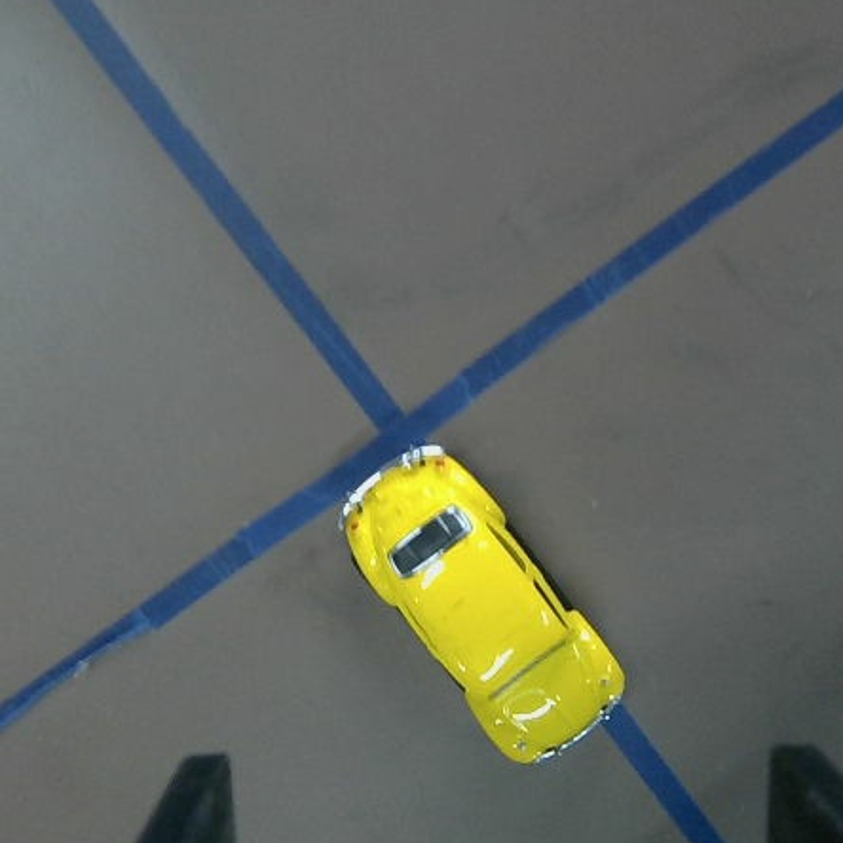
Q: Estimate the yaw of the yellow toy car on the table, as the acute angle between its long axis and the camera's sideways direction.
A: About 52°.
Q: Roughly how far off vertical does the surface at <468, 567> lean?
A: About 77°.
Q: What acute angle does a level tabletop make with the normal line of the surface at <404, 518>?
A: About 51°.
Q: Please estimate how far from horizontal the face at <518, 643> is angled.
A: About 15°.
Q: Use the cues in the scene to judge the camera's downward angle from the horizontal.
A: About 83°.
